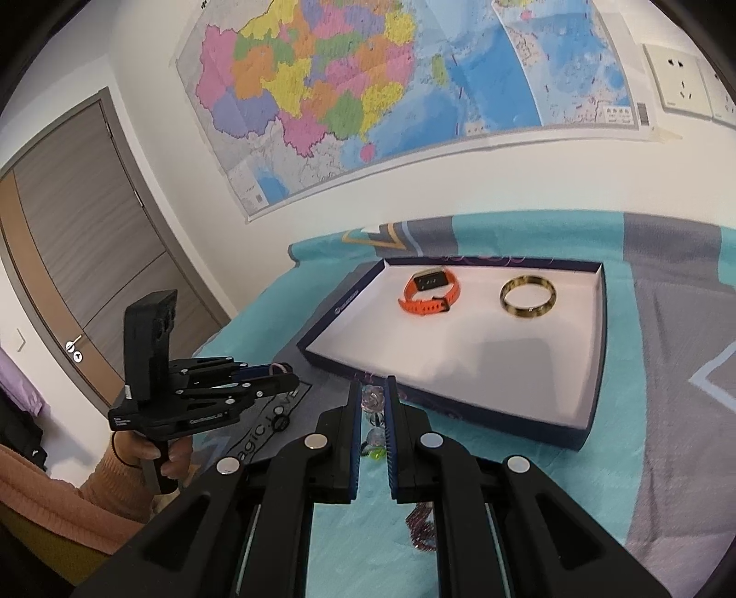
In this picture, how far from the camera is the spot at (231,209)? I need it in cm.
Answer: 77.2
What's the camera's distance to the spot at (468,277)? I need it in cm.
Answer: 32.3
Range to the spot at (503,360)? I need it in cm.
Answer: 22.0
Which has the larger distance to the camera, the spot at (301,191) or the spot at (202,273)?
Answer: spot at (202,273)
